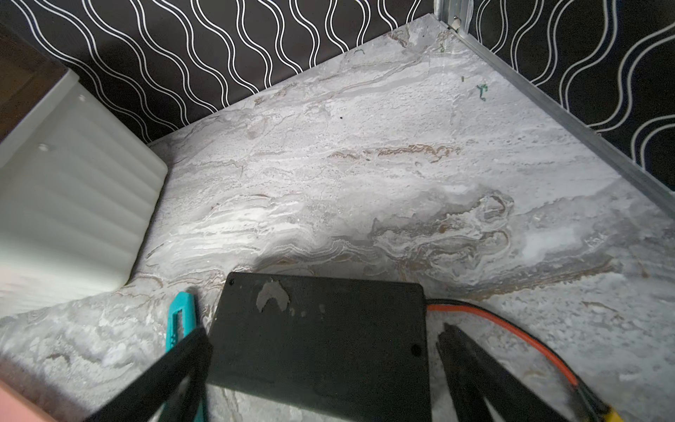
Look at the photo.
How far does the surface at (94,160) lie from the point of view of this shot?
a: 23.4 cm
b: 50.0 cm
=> a: 23.4 cm
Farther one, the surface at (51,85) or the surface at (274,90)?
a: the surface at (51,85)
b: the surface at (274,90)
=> b: the surface at (274,90)
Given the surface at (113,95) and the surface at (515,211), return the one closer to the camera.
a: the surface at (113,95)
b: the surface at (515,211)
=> b: the surface at (515,211)
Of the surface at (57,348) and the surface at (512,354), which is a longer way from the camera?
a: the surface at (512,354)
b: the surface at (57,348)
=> b: the surface at (57,348)
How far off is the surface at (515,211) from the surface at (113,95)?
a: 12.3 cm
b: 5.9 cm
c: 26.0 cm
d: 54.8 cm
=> d: 54.8 cm
